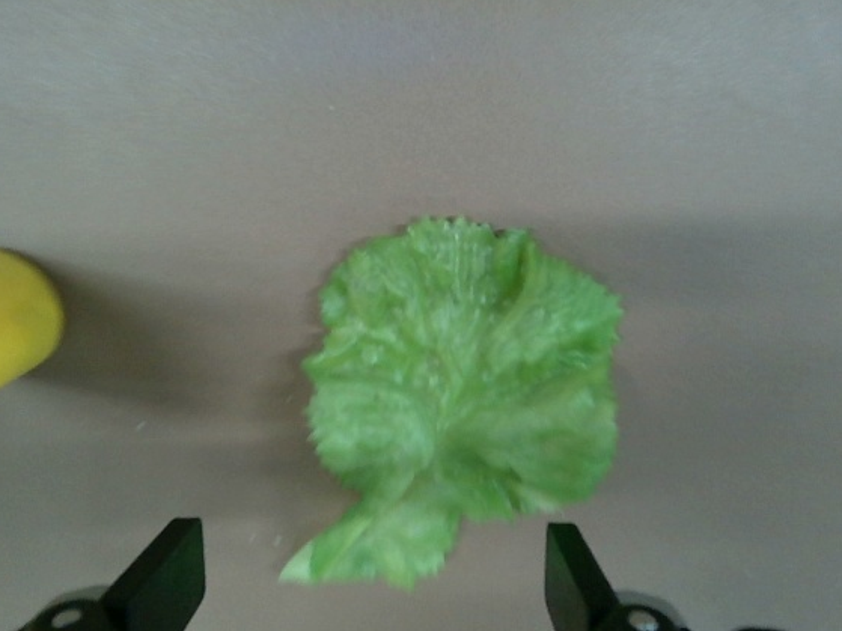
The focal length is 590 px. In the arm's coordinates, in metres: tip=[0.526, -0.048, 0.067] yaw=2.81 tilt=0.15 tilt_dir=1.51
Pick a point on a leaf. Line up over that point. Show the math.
Leaf: pixel (460, 395)
Going straight down, the gripper lands at: (380, 466)
Gap right in the image ≈ 0.030 m
Gap up in the image ≈ 0.019 m
Image right, in the arm's axes = (cos(yaw), sin(yaw)) = (cos(2.81), sin(2.81)) = (-0.946, 0.326)
Image up, in the arm's axes = (-sin(yaw), cos(yaw)) = (-0.326, -0.946)
Move = gap right × image right + gap up × image up = 0.030 × (-0.946, 0.326) + 0.019 × (-0.326, -0.946) = (-0.035, -0.008) m
Target = tip + move = (0.526, -0.048) + (-0.035, -0.008) = (0.491, -0.056) m
Distance to move = √((-0.035)² + (-0.008)²) = 0.036 m
Lined up already (within 0.02 m)? 0.036 ≥ 0.02, so no
